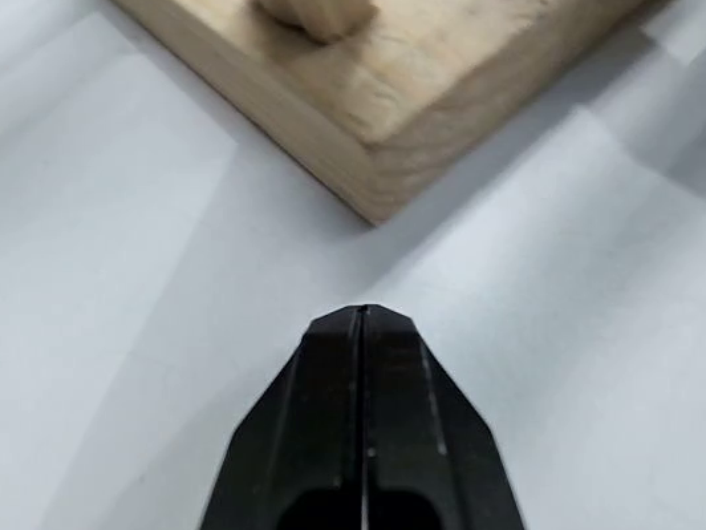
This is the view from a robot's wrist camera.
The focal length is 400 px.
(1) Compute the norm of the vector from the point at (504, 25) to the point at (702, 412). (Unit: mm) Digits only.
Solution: 101
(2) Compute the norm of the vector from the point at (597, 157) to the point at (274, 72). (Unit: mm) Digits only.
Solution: 93
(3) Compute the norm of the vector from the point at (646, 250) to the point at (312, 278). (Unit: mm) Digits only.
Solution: 86
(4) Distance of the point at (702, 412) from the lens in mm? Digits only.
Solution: 83
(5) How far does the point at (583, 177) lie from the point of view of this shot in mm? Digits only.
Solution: 114
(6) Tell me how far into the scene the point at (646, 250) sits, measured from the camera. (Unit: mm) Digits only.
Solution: 102
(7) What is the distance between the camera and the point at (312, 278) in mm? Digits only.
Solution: 110
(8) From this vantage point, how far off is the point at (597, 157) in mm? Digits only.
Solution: 116
